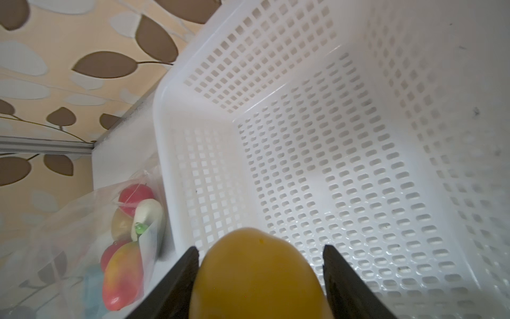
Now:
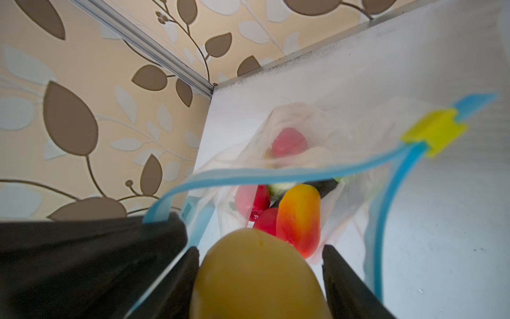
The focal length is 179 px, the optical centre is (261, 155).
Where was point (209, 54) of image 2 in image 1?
[60, 125]
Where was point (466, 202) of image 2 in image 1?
hidden
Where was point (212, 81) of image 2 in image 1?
[88, 140]
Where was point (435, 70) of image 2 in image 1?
hidden
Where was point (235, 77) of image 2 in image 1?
[106, 131]
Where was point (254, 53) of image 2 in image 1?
[103, 111]
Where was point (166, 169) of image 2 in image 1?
[69, 246]
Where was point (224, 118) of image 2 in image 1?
[106, 177]
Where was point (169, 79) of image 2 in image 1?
[32, 161]
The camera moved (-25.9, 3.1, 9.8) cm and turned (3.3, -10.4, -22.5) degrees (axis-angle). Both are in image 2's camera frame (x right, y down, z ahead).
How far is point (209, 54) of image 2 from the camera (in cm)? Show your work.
Match in image 1: (60, 125)
Lens distortion: small, but non-square pixels can throw off triangulation
Estimated depth ≈ 52.0 cm
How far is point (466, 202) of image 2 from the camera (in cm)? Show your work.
Match in image 1: hidden, so can't triangulate
Estimated depth ≈ 19.8 cm
